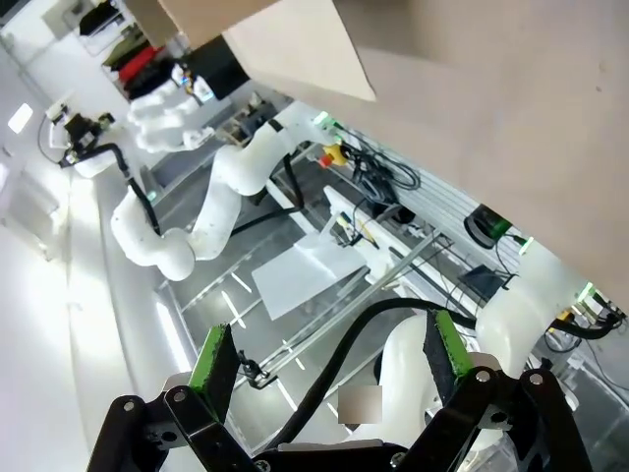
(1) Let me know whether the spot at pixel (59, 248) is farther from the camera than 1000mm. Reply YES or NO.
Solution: YES
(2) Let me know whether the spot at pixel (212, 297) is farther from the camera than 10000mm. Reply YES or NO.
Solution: NO
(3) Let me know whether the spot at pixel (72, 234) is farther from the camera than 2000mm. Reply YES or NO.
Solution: YES
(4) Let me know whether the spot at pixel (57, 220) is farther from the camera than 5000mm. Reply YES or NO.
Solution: NO
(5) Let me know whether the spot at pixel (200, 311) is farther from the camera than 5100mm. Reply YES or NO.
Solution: NO
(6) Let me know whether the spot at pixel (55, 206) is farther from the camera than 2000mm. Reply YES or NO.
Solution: YES
